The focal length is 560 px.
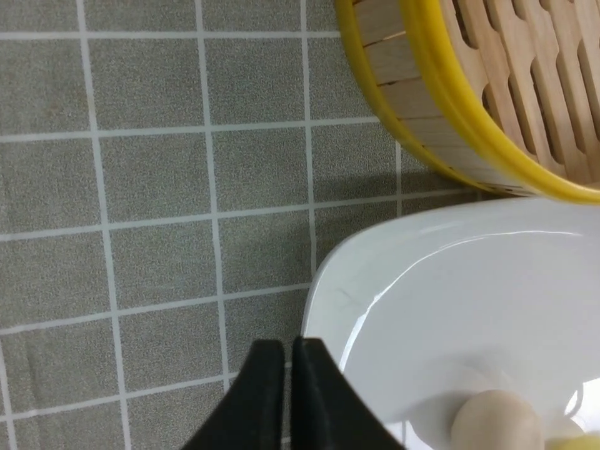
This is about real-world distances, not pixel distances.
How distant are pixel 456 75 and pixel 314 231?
9.9 cm

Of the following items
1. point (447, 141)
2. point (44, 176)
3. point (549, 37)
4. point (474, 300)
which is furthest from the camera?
point (474, 300)

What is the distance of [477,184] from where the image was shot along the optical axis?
28.2 cm

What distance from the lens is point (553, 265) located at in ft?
1.052

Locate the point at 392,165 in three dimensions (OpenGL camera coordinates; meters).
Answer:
(0.046, 0.030, -0.286)

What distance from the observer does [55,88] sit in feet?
0.740

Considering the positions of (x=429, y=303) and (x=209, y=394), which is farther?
(x=429, y=303)

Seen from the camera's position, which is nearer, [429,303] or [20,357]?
[20,357]

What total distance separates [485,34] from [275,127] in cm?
10.2

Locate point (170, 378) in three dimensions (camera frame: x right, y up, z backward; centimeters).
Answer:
(-6.0, -7.2, -26.0)

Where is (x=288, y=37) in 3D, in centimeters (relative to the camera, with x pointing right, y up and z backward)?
(-0.5, 8.5, -25.8)

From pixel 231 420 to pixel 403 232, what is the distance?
19.4 cm

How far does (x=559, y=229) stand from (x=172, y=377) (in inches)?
8.48

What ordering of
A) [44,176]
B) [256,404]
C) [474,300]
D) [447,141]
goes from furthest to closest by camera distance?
[474,300], [447,141], [44,176], [256,404]

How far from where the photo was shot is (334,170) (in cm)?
27.5

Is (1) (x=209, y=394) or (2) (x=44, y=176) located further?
(1) (x=209, y=394)

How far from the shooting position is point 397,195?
289mm

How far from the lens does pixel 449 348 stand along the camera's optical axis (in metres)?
0.306

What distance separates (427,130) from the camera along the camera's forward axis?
253 mm

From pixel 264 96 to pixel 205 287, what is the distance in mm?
92

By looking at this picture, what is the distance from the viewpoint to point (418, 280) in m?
0.289

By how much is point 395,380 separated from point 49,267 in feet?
0.587

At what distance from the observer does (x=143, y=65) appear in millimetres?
237
